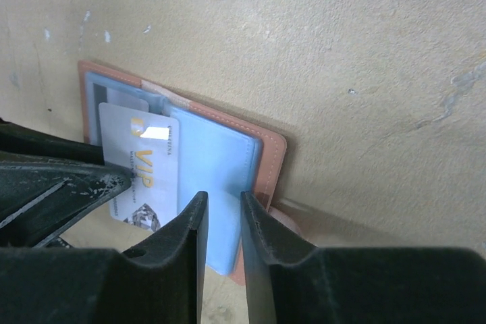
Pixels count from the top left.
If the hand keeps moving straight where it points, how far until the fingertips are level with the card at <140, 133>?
about 42 millimeters
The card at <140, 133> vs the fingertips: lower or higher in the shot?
higher
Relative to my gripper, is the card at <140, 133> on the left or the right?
left
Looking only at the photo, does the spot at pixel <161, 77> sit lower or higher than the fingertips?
higher
